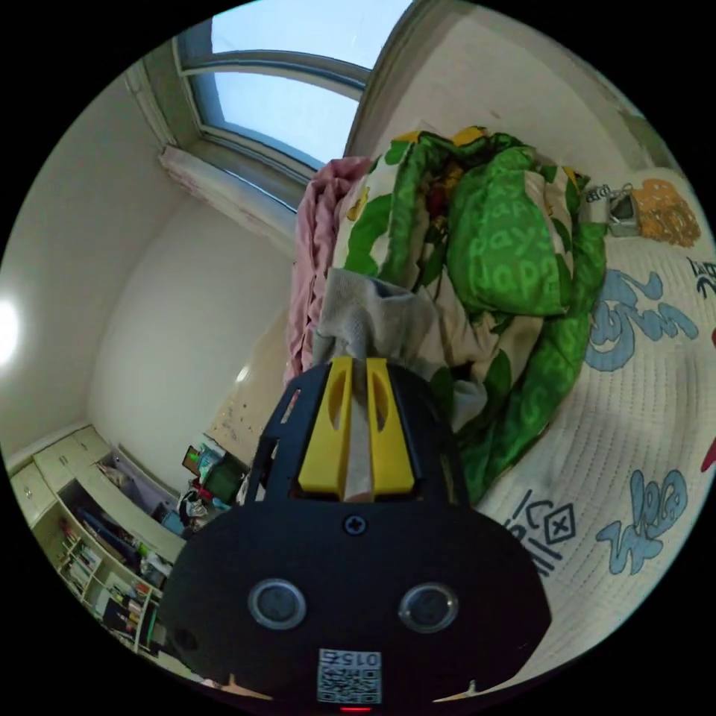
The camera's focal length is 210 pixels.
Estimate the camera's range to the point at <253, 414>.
The point at <253, 414> lies at roughly 9.2 feet from the camera.
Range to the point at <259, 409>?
Judging by eye, the point at <259, 409> is 9.2 feet from the camera.
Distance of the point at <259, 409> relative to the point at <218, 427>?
The point at <218, 427> and the point at <259, 409> sit about 2.6 feet from each other.
